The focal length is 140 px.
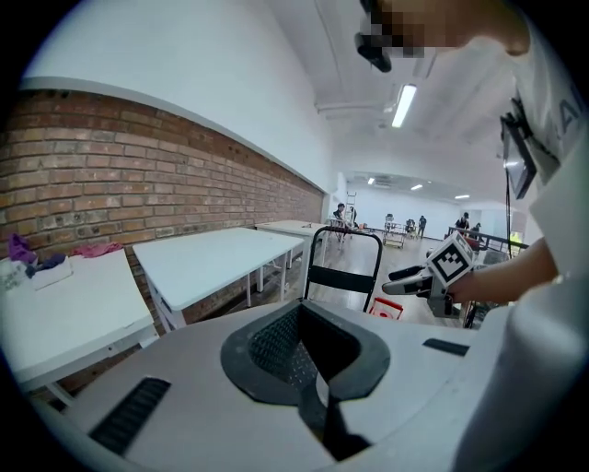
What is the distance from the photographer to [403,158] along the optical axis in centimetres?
267.3

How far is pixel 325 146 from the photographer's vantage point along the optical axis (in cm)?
267.9

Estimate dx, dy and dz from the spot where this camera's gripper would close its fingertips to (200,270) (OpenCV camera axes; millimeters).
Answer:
(-306, 59, 268)

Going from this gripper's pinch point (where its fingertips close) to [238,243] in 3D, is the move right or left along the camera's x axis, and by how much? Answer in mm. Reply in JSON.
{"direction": "left", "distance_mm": 302}

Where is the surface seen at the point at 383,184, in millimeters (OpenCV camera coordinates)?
(3384, -1926, 4696)

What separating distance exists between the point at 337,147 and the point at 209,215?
3.71 meters

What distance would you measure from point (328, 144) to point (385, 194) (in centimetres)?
331.6

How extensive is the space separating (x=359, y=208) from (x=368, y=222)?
0.67 m

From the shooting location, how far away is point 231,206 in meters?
1.02

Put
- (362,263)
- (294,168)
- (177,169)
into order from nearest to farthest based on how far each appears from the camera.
(177,169) → (294,168) → (362,263)

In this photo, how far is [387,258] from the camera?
111.90 inches

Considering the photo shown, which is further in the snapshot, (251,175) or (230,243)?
(251,175)

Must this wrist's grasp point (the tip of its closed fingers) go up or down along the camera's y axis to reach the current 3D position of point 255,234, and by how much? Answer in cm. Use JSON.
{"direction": "up", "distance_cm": 5.3}

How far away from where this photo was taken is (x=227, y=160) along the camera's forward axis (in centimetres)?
89.2

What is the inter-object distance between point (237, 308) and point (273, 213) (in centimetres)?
106.9

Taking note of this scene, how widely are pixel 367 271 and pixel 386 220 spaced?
3690 millimetres

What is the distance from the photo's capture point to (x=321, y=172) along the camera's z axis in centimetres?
265.7

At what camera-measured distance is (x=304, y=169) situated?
1857 millimetres

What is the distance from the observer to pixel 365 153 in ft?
9.96

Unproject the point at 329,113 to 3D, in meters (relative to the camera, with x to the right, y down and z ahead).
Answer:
(0.663, -2.408, 2.218)

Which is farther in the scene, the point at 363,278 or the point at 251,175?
the point at 251,175

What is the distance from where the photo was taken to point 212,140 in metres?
0.73

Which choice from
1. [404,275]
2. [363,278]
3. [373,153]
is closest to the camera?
[404,275]

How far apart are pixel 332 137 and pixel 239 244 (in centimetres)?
390.5

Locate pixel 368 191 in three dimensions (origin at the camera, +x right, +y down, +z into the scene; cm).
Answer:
(284.0, -169.1, 493.9)

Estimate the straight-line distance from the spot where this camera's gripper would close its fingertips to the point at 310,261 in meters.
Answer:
0.94

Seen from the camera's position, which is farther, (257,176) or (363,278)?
(257,176)
